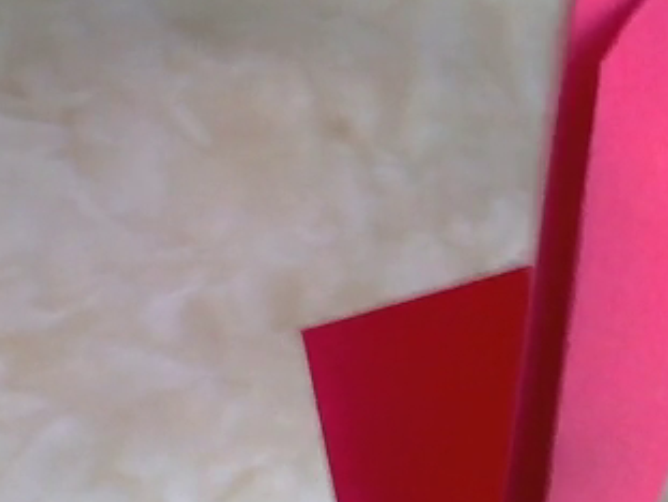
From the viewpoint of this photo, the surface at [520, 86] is 0.49 m away.
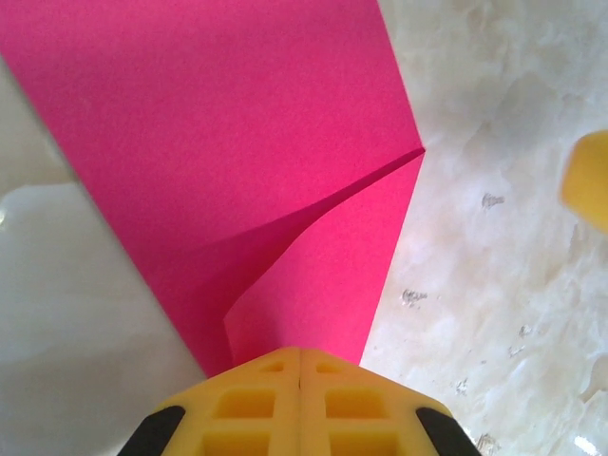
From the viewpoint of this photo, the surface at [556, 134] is 0.17 m away.
